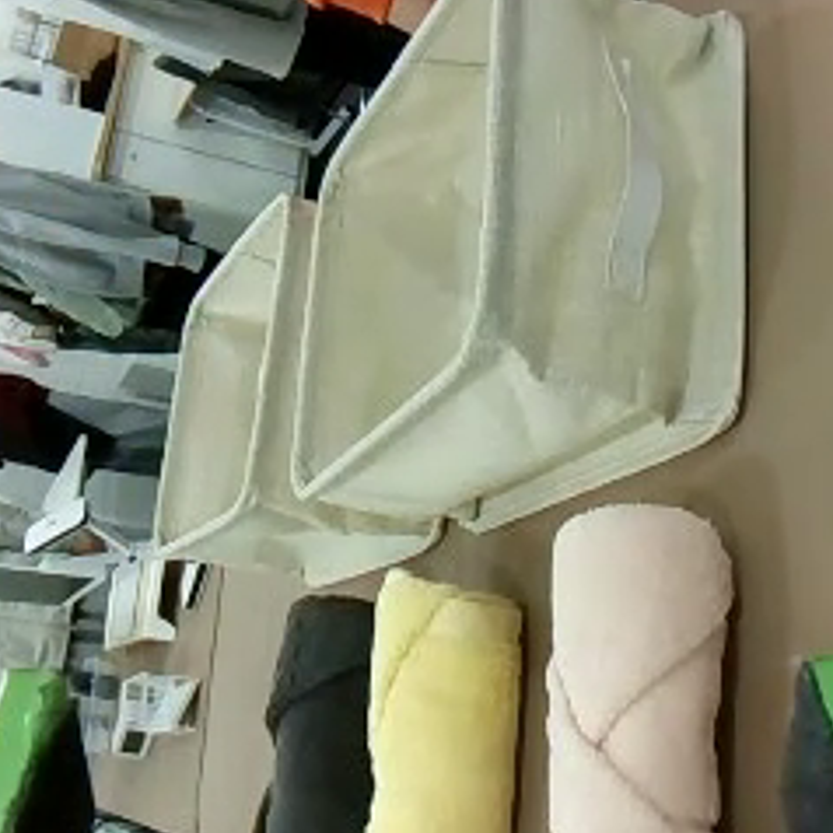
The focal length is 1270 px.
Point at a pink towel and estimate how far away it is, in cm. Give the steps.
Location: (631, 778)
Edge pixels: (546, 781), (717, 788)
Span in pixels = √((717 − 546)² + (788 − 781)²) = 171 px
Actual span ≈ 6.8 cm
Depth = focal length × actual span ÷ span in pixels = 1270 × 6.8 ÷ 171 = 50.5 cm
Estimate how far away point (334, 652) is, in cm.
77.7
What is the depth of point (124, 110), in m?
3.451
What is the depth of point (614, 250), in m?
0.529
